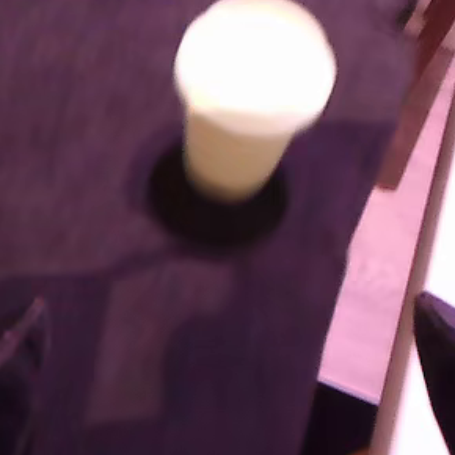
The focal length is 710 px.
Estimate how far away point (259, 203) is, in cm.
18.5
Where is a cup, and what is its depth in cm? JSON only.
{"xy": [254, 69], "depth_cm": 15.4}
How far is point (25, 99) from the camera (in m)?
0.19
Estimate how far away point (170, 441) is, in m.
0.15
